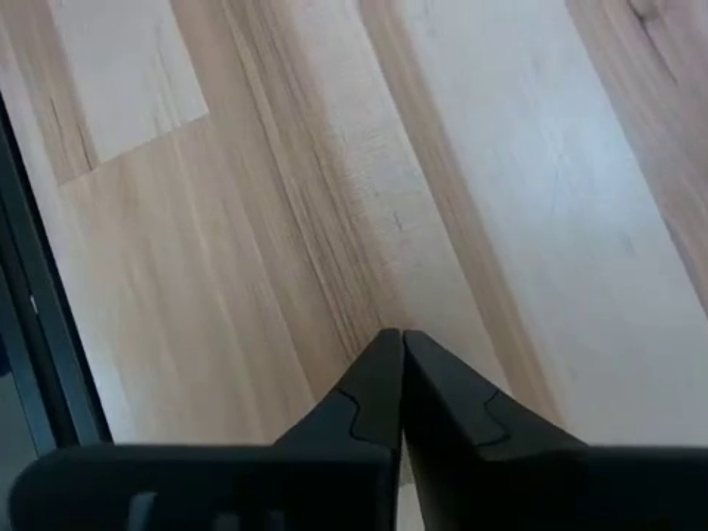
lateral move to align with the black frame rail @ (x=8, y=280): 10.8 centimetres to the left
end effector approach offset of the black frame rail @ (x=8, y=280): 2.7 centimetres
